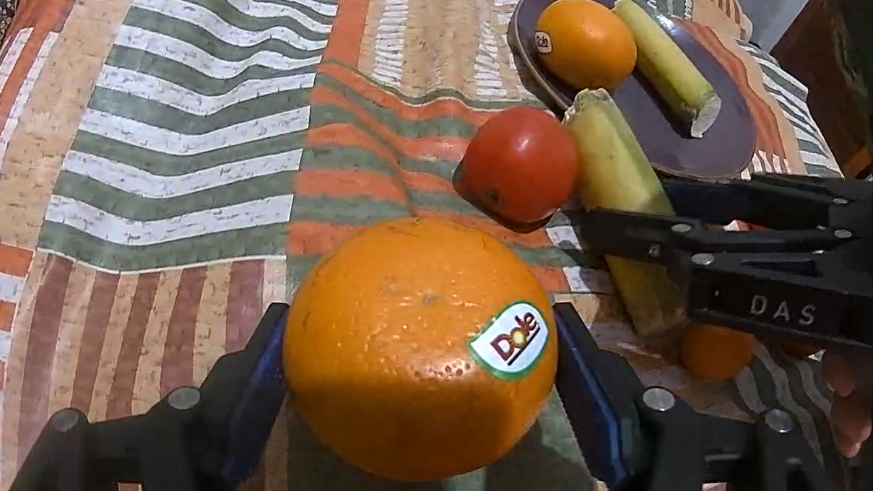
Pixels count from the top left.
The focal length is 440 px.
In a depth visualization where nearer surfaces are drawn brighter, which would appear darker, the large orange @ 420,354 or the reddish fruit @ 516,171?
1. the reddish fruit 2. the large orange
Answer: 1.
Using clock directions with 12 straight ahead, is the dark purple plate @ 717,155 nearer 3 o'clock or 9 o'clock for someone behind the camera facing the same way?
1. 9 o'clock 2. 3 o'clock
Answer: 2.
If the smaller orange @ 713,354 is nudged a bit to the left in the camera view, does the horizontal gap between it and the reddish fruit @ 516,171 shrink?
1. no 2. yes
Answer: 2.
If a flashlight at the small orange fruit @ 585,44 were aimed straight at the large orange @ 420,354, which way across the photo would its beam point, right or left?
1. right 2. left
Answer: 2.
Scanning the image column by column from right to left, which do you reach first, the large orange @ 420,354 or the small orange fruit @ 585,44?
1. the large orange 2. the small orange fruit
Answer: 2.
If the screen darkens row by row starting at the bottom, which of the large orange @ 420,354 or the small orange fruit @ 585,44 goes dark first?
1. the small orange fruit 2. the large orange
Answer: 2.
